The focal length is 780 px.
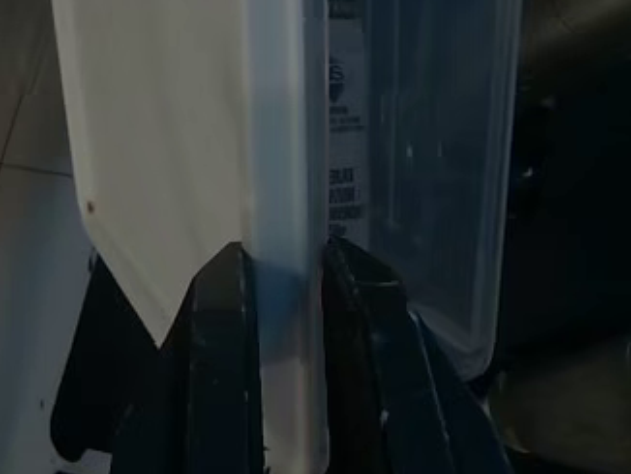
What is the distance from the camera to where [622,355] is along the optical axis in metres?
0.42

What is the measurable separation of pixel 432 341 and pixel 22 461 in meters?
0.92

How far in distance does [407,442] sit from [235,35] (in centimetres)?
5.7

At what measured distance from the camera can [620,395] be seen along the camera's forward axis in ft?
1.34

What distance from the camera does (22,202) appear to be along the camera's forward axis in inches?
39.47

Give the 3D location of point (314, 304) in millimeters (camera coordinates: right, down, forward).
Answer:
(0, 9, 108)

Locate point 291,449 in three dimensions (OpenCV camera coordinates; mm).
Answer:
(-4, 32, 120)

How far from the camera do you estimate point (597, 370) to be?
43.3cm

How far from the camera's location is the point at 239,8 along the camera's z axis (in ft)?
0.33

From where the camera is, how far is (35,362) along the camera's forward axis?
93.0cm

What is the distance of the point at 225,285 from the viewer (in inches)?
3.76

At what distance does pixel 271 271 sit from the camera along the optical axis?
4.15 inches

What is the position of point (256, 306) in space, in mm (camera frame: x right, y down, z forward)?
(-7, 9, 96)

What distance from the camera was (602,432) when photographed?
16.56 inches
